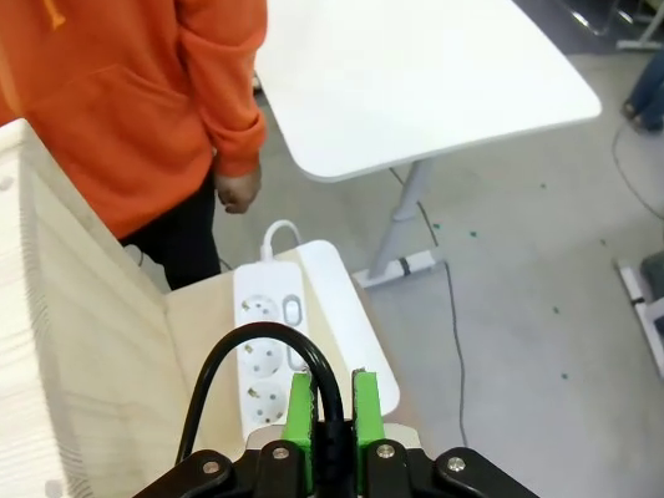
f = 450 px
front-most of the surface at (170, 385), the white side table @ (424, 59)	the surface at (170, 385)
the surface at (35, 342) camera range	148 mm
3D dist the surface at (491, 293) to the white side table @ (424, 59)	999 mm
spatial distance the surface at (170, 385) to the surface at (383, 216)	1316 mm
